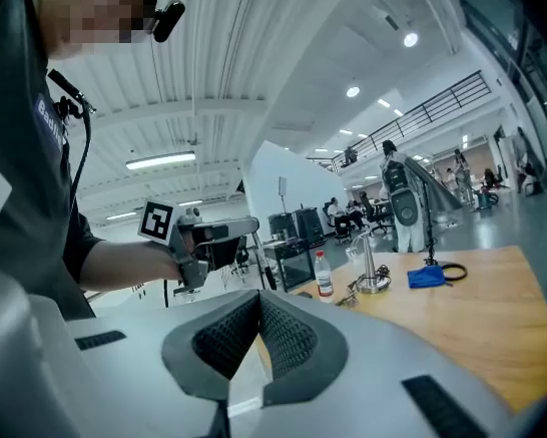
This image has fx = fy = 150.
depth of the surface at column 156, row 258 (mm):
199
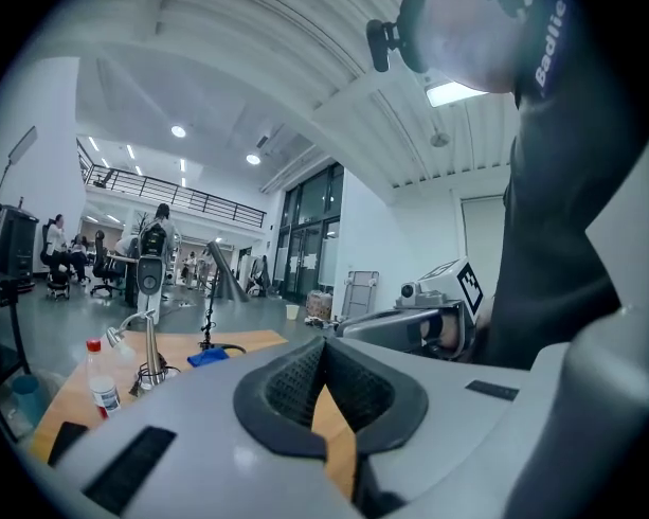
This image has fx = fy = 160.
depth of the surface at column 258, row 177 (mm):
5506
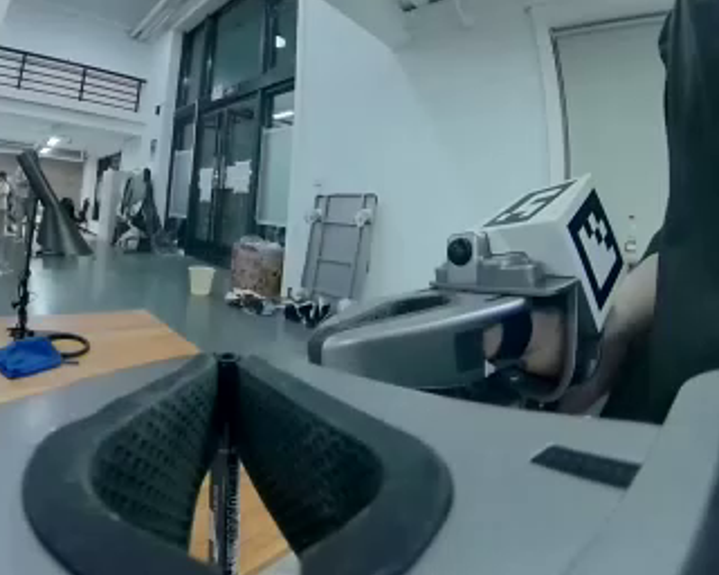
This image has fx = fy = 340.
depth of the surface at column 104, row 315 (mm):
948
